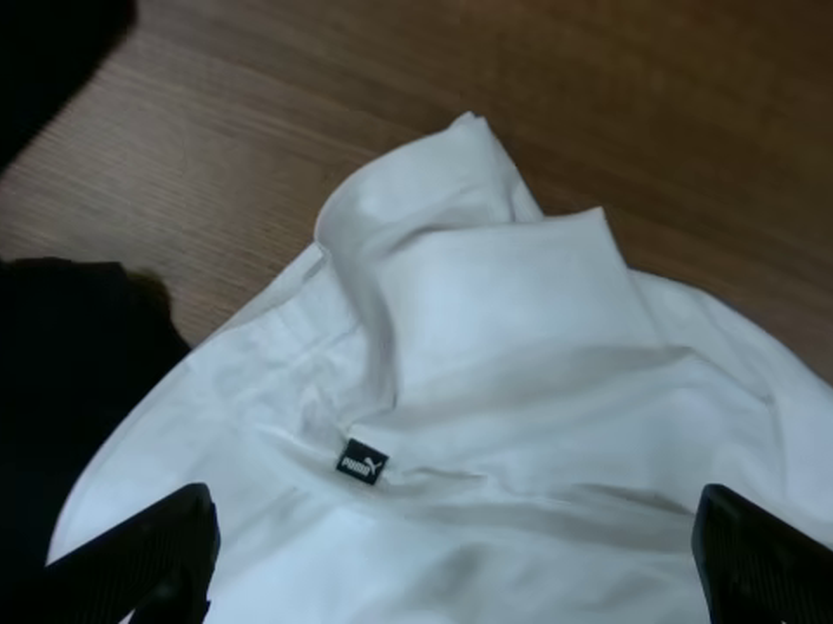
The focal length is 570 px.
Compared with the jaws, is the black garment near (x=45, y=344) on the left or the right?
Hmm, left.
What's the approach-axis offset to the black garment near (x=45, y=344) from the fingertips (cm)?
Approx. 11 cm.
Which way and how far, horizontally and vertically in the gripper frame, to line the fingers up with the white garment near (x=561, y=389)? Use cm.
Go 5 cm right and 7 cm down.
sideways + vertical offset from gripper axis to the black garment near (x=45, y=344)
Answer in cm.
You'd move 15 cm left and 3 cm down.
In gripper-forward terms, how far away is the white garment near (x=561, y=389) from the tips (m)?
Around 0.14 m forward.
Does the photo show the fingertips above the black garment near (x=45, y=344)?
No.
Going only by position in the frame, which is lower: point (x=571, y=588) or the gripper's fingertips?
Point (x=571, y=588) is lower in the frame.
